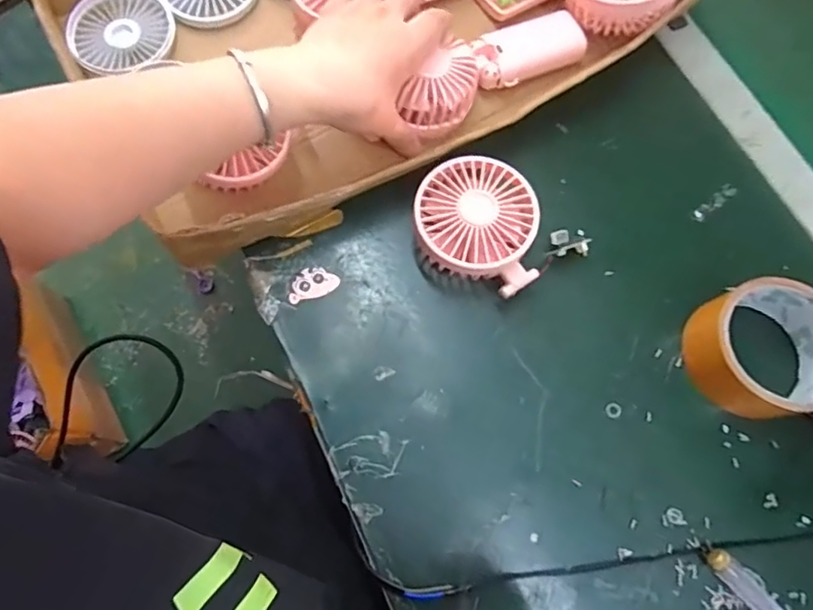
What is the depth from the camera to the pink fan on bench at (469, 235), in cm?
43.0
